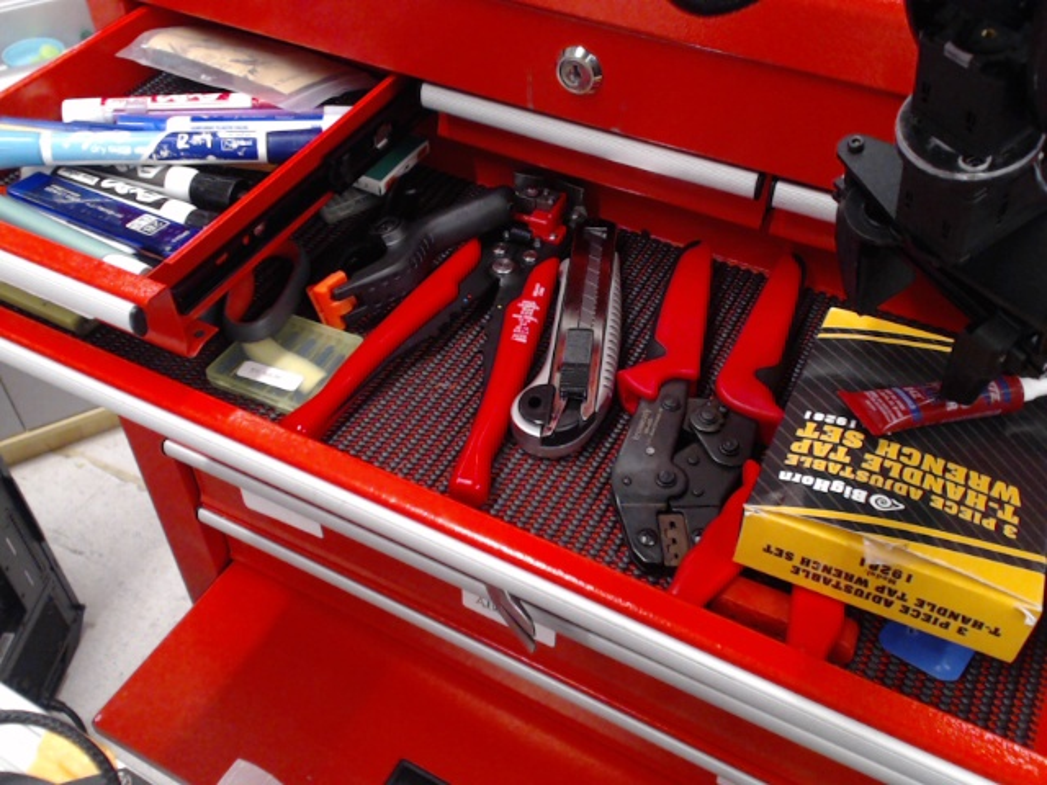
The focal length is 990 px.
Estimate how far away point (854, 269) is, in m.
0.363
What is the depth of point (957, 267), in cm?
30.9
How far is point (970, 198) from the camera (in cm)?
28.3
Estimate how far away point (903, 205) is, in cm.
31.5
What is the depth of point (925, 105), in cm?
27.7
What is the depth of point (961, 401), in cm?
34.8
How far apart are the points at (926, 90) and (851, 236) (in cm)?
8.3
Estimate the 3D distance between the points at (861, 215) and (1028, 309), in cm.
7.0
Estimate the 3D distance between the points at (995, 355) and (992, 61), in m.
0.100
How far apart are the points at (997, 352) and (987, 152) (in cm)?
7.0
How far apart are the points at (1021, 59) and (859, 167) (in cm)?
9.4
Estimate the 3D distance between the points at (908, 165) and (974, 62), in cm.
5.3
